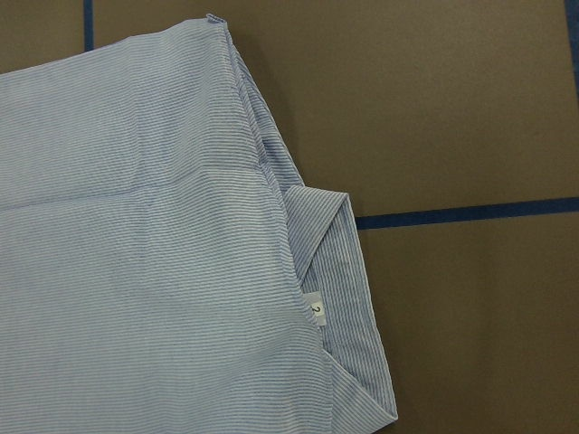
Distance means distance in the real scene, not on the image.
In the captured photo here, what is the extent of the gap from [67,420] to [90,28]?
13.69 inches

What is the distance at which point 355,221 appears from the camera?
317mm

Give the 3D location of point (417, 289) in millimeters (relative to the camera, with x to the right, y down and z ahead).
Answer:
(92, 54, 302)

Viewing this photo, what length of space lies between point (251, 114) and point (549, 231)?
231 mm

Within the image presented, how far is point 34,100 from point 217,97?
0.631 ft

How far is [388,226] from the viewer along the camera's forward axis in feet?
1.020

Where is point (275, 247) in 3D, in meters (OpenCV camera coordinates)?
(-0.012, 0.024, 0.320)

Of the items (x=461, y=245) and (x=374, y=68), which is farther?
(x=374, y=68)

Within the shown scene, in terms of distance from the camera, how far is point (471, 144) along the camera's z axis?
0.996 ft

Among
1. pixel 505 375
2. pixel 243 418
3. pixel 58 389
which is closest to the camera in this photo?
pixel 505 375

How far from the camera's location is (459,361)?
294mm

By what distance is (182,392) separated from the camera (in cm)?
32.0

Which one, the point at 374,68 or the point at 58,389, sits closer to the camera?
the point at 374,68

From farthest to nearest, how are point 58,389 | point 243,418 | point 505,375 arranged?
point 58,389, point 243,418, point 505,375

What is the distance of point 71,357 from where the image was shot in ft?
1.160

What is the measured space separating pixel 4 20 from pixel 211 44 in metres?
0.235

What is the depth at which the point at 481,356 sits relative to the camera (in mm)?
291

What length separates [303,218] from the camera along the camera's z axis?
31.7cm

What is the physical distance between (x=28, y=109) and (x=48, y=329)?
8.02 inches

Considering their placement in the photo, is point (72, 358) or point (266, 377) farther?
point (72, 358)

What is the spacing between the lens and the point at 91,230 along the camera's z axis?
364 millimetres

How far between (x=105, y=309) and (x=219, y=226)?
0.422ft

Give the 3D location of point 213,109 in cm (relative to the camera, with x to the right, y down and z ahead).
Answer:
(-6.0, -8.3, 33.0)
